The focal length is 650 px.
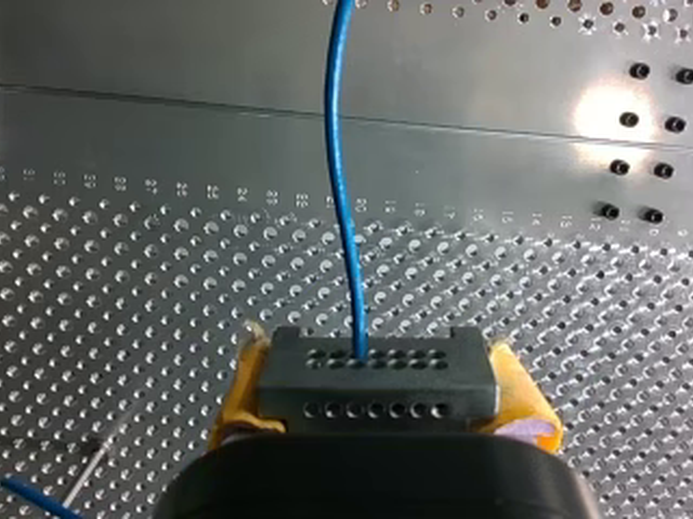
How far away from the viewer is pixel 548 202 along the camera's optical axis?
435 mm

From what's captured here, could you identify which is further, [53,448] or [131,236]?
[53,448]

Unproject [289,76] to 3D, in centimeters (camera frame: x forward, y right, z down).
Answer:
(41.6, -3.6, -11.5)

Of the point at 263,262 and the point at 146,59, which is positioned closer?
the point at 146,59

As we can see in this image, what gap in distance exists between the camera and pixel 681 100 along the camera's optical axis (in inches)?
16.32

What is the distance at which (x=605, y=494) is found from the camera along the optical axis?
0.50 m

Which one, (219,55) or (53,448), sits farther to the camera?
(53,448)

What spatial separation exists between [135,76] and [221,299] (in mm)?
156

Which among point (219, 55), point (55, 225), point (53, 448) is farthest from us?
point (53, 448)

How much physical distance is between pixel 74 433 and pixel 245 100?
28.0 centimetres

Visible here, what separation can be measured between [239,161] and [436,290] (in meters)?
0.16

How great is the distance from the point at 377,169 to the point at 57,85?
0.21 m

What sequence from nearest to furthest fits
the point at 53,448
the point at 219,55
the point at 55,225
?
the point at 219,55, the point at 55,225, the point at 53,448

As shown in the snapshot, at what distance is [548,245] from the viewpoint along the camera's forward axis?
445 mm

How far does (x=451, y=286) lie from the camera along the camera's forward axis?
456 millimetres

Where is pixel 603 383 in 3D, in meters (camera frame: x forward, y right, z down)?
(0.473, 0.189, 0.092)

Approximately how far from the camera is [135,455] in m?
0.50

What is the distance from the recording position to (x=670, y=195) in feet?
1.42

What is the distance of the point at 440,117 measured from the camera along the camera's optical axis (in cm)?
42.2

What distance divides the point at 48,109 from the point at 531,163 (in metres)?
0.31

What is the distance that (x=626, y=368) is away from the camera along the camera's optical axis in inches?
18.54

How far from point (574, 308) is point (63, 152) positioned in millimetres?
361

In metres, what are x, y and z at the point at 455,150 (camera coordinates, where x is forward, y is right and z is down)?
(0.427, 0.072, -0.072)
